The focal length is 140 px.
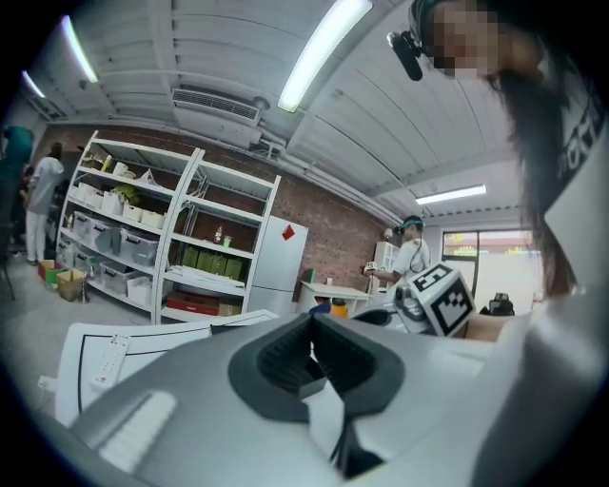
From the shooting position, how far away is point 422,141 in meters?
1.389

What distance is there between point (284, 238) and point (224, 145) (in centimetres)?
181.8

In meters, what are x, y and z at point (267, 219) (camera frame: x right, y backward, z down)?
(-0.473, -1.606, -0.288)

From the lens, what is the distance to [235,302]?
5.554 feet

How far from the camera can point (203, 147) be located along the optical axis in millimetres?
1776

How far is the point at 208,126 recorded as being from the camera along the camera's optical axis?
1.501m

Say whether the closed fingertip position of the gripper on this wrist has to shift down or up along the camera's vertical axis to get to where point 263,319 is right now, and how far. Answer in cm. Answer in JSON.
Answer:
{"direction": "down", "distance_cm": 31.5}

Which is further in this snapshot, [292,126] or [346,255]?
[346,255]

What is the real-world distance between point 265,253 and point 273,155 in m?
1.677

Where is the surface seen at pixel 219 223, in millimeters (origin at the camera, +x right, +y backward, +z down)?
(-1323, -1911, -313)

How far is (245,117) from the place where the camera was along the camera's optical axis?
138.8 centimetres

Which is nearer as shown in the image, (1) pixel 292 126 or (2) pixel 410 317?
(2) pixel 410 317

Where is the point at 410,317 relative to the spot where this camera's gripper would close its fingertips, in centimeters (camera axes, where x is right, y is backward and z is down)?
(12.8, -4.7, 4.5)

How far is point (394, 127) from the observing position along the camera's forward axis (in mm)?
1385

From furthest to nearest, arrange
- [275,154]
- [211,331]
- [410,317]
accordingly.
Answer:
[275,154] > [211,331] > [410,317]

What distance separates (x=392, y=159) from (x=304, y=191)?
5.275 feet

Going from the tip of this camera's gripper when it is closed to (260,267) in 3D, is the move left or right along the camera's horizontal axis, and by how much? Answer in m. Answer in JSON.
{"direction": "left", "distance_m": 0.575}

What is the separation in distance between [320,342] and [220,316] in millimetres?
1956

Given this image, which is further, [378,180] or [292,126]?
[378,180]

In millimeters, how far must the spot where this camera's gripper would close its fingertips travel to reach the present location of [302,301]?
2355

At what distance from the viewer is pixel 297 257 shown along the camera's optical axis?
5.938ft

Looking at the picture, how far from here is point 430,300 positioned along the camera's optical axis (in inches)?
5.32

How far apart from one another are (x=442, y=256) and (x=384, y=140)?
334.6cm

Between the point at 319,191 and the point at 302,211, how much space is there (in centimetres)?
57.0

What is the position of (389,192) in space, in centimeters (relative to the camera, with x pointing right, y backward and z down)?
(160.7, -255.8, -103.1)

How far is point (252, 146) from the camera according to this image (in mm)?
2018

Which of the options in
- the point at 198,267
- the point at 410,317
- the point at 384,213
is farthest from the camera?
the point at 384,213
